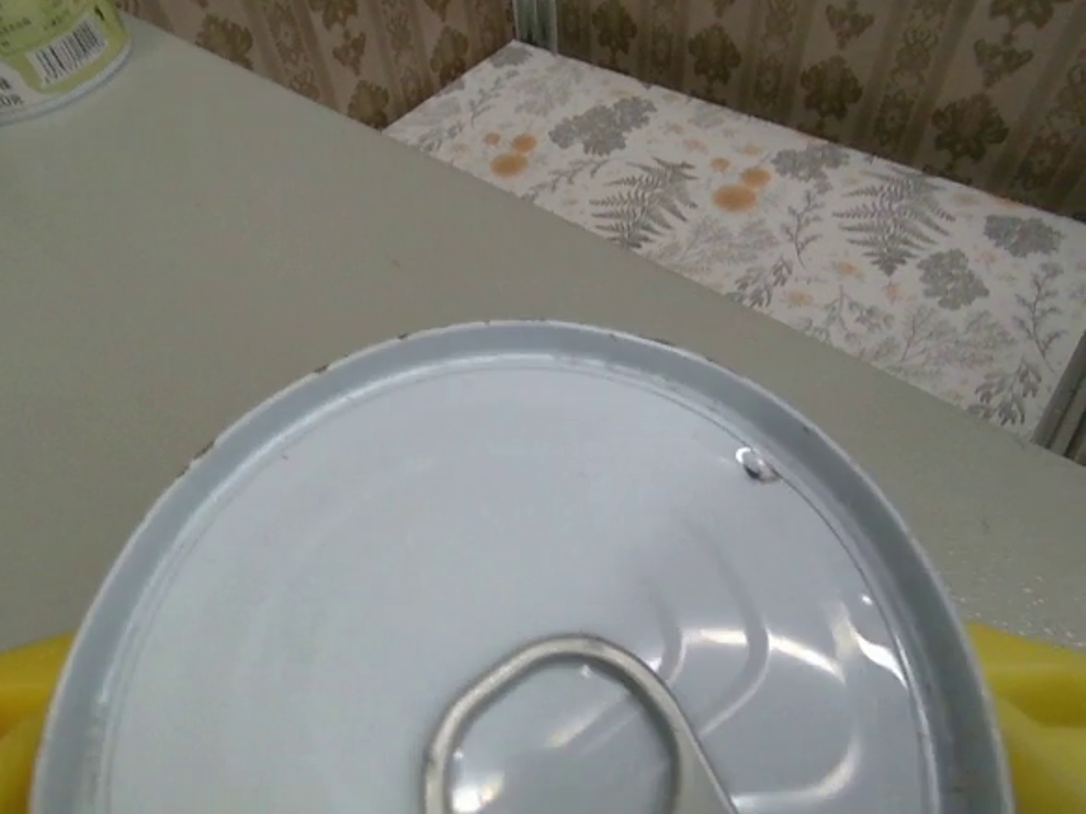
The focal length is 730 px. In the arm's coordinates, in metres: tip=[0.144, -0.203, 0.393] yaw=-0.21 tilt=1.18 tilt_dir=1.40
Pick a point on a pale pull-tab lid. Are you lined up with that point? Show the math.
Pale pull-tab lid: at (690, 785)
Spot straight below the gripper: (510, 633)
Gap right in the image ≈ 0.016 m
Gap up in the image ≈ -0.024 m
Image right, in the arm's axes = (cos(yaw), sin(yaw)) = (cos(-0.21), sin(-0.21)) = (0.978, -0.208)
Image up, in the arm's axes = (-sin(yaw), cos(yaw)) = (0.208, 0.978)
Move = gap right × image right + gap up × image up = 0.016 × (0.978, -0.208) + (-0.024) × (0.208, 0.978) = (0.011, -0.027) m
Target = tip + move = (0.144, -0.203) + (0.011, -0.027) = (0.155, -0.230) m
Length of the move = √(0.011² + (-0.027)²) = 0.029 m
Lined up (within 0.02 m)? 0.029 ≥ 0.02, so no
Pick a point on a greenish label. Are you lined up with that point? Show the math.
Greenish label: at (8, 23)
Spot straight below the gripper: (510, 633)
Gap right in the image ≈ -0.160 m
Gap up in the image ≈ 0.203 m
Image right, in the arm's axes = (cos(yaw), sin(yaw)) = (cos(-0.21), sin(-0.21)) = (0.978, -0.208)
Image up, in the arm's axes = (-sin(yaw), cos(yaw)) = (0.208, 0.978)
Move = gap right × image right + gap up × image up = -0.160 × (0.978, -0.208) + 0.203 × (0.208, 0.978) = (-0.114, 0.232) m
Target = tip + move = (0.144, -0.203) + (-0.114, 0.232) = (0.030, 0.029) m
Length of the move = √((-0.114)² + 0.232²) = 0.258 m
Lined up (within 0.02 m)? 0.258 ≥ 0.02, so no
